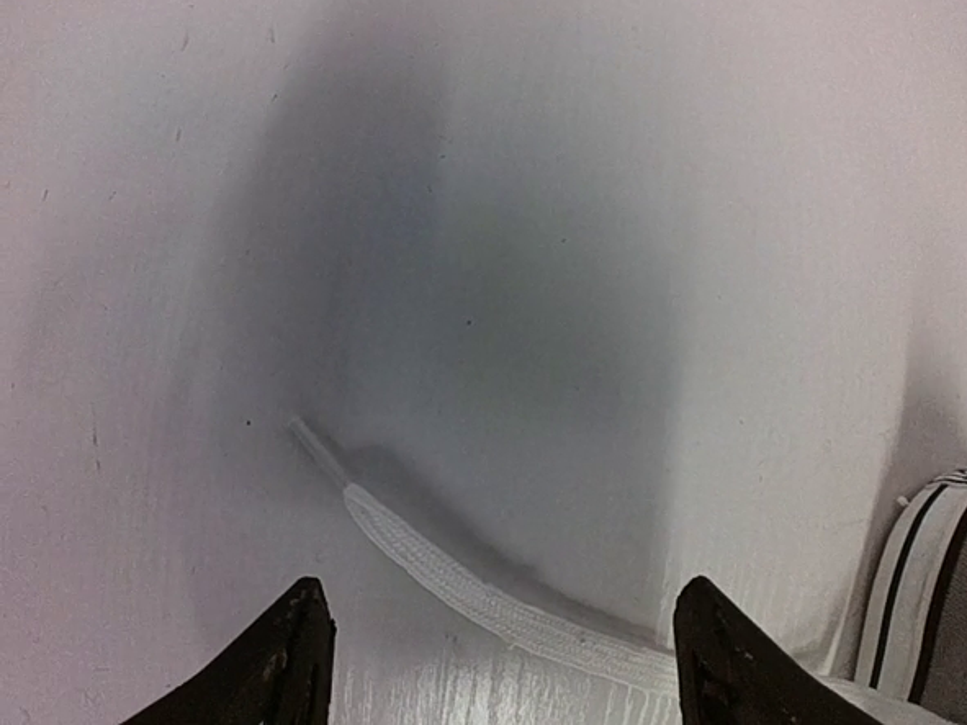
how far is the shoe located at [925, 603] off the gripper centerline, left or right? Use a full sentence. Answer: The off-center distance of the shoe located at [925, 603] from the gripper centerline is 4.2 in to the right.
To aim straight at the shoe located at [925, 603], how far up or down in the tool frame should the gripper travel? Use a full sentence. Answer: Seen from the wrist camera, the shoe located at [925, 603] sits off the gripper axis vertically, at 0.9 in down.
